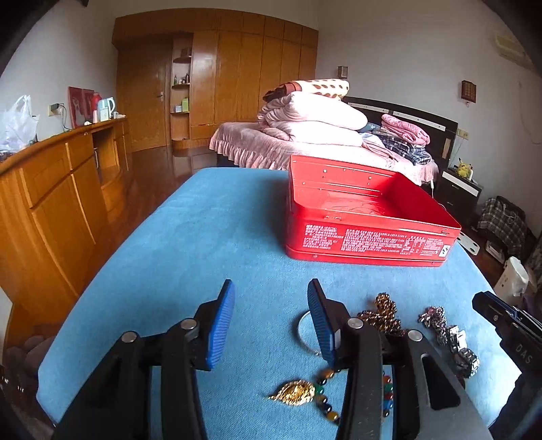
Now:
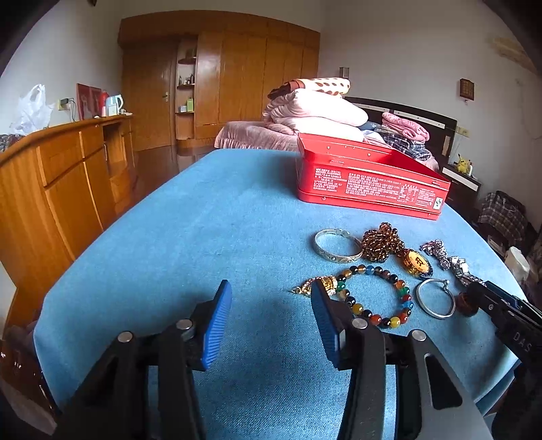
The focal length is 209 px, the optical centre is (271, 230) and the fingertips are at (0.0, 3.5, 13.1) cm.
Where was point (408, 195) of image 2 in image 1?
[412, 247]
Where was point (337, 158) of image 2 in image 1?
[333, 211]
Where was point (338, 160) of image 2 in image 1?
[334, 216]
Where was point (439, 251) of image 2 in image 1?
[438, 323]
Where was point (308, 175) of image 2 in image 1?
[297, 231]
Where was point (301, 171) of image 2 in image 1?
[289, 224]
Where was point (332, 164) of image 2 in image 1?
[327, 220]
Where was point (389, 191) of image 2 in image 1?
[392, 244]
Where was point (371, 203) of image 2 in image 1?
[369, 259]
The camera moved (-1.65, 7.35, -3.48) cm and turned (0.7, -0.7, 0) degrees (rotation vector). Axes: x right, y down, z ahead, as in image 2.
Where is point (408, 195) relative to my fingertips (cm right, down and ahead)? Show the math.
Match in image 1: (412, 247)
Lens distortion: too large to triangulate
Estimated depth ≈ 24.7 cm
Right of the camera ≈ 19.4 cm
Down from the camera ≈ -5.0 cm
Offset = (right, down, depth) - fingertips = (19.4, -5.0, 24.7) - (0.0, 3.5, 13.1) = (19.4, -8.5, 11.6) cm
Between the fingers? no
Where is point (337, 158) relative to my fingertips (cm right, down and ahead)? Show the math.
Match in image 1: (333, 211)
Lens distortion: too large to triangulate
Estimated depth ≈ 23.4 cm
Right of the camera ≈ 8.0 cm
Down from the camera ≈ -8.8 cm
Offset = (right, down, depth) - fingertips = (8.0, -8.8, 23.4) - (0.0, 3.5, 13.1) = (8.0, -12.3, 10.3) cm
Between the fingers? no
